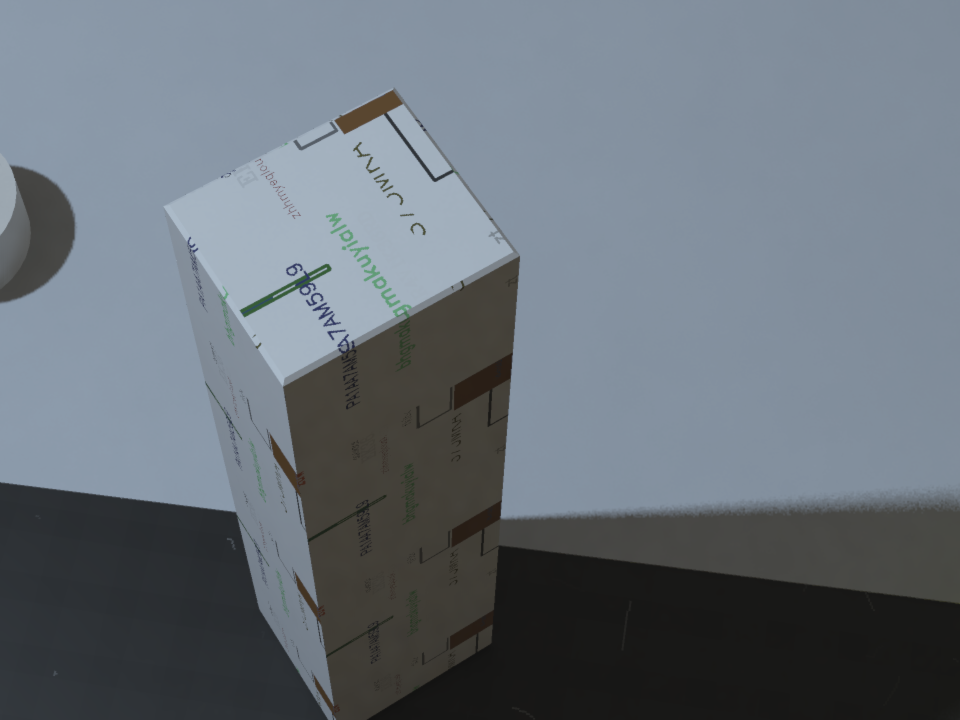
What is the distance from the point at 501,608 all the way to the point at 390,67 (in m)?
0.168

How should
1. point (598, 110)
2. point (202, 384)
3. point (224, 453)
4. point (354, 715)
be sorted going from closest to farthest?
1. point (224, 453)
2. point (354, 715)
3. point (202, 384)
4. point (598, 110)

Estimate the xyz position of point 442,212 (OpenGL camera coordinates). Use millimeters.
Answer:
(-6, 24, -319)

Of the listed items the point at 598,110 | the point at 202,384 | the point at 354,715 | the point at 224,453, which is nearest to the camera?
the point at 224,453

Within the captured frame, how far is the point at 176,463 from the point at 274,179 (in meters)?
0.202

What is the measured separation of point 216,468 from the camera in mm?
510

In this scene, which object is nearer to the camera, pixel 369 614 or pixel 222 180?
pixel 222 180

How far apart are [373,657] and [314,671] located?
0.019 m

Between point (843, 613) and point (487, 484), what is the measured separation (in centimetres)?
14.1

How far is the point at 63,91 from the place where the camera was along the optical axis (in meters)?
0.562

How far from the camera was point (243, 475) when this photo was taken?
15.57 inches

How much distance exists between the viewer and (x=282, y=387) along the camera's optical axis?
30.6 centimetres

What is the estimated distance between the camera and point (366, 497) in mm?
363

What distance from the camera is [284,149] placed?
0.324 metres

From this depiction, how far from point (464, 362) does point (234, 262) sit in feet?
0.153

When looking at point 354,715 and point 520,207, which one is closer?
point 354,715

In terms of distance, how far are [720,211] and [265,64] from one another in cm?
13.8

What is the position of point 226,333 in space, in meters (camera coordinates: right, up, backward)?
(-0.042, 0.004, -0.327)

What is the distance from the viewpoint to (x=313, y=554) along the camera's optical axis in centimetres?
37.0

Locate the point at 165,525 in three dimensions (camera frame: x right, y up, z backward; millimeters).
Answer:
(-81, -42, -503)

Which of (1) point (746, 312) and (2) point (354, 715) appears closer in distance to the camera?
(2) point (354, 715)

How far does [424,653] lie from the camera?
463 mm

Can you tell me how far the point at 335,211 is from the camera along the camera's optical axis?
12.56 inches
